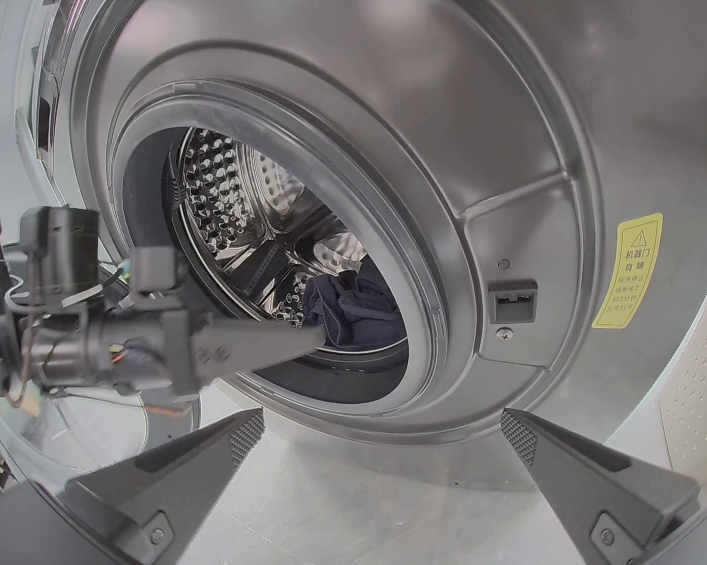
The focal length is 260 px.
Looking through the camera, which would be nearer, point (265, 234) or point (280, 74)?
point (280, 74)

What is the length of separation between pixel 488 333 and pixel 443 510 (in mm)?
454

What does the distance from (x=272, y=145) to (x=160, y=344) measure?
110 millimetres

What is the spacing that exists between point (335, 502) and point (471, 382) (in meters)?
0.491

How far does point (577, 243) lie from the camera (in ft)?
0.230

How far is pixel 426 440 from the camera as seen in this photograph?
239mm

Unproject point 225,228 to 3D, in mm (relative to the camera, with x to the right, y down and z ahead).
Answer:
(-247, -104, 465)

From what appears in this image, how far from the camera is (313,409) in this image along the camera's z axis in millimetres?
296

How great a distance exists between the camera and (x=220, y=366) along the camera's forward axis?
119 millimetres

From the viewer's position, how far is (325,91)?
3.06 inches

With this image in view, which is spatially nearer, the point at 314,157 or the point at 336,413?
the point at 314,157

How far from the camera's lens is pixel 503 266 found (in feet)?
0.307

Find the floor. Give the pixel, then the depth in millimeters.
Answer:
[377, 514], 381 millimeters

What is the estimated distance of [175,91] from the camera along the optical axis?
0.092 m

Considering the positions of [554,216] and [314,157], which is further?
[314,157]

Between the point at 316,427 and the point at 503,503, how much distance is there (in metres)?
0.357

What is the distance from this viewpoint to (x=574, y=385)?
0.356 ft

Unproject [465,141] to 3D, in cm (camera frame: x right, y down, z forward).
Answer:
(3.5, -4.6, 7.1)
